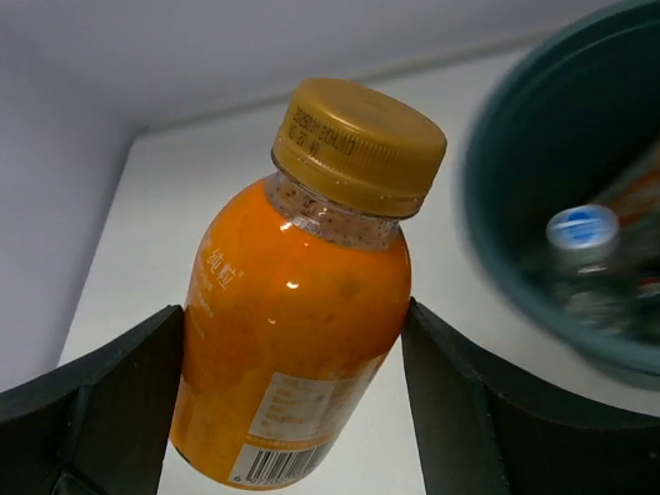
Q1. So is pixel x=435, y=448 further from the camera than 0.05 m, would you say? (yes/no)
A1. Yes.

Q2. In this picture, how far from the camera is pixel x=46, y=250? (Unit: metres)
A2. 0.803 m.

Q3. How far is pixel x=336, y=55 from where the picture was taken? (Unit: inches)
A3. 29.2 in.

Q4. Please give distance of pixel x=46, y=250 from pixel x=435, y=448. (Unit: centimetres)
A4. 85.4 cm.

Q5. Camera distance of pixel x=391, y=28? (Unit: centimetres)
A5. 67.7 cm.

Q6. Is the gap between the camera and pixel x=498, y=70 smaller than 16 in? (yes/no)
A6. No.

